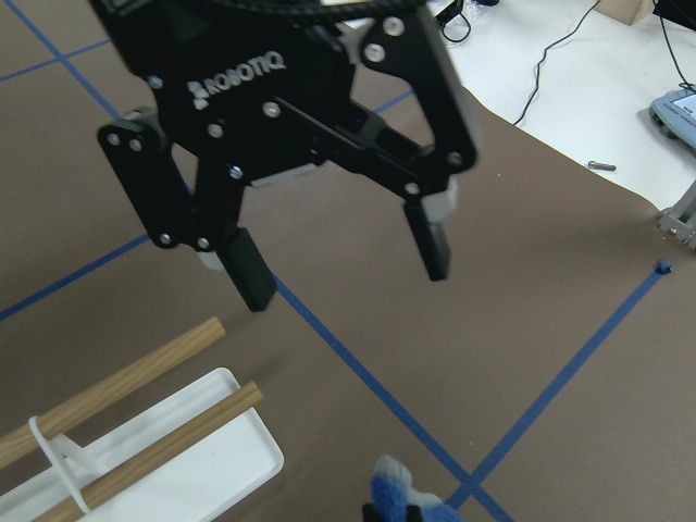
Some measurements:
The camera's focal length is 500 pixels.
Operator: Can you tell if the spot at (239, 445) is more than 900 millimetres away from the camera? Answer yes or no.
Robot: no
Operator: Please report the distance between the lens and the spot at (38, 407). Measure in millimetres. Leave out the unit.
Robot: 444
Operator: the depth at the spot at (493, 308), in millimetres? Leave out the unit.
Robot: 508
Operator: quick q: the spot at (649, 143) farther from cam than the spot at (71, 268)? Answer yes or no.
Robot: yes
Operator: Camera-to-spot at (346, 497) range, in millimetres? Leave out the unit.
Robot: 398
Operator: how far is it the spot at (649, 143) to the spot at (346, 497)
Measure in millimetres. Leave out the unit.
Robot: 763
Operator: How far is the spot at (262, 421) from where the picture was taken, in millimetres? Leave out the unit.
Robot: 435
